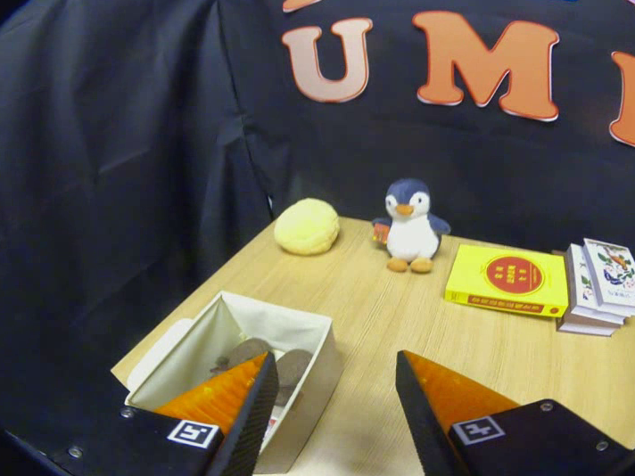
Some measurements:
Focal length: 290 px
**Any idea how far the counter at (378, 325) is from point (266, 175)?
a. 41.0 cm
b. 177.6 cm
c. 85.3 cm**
c

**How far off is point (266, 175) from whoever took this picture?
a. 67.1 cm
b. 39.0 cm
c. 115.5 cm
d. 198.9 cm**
c

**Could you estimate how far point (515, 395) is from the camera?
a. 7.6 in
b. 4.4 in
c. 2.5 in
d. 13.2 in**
d

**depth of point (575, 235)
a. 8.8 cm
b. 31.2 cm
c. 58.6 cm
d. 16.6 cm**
c

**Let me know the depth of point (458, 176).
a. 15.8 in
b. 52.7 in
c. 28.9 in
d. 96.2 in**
c

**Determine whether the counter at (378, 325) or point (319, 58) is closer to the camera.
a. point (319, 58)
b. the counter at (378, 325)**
b

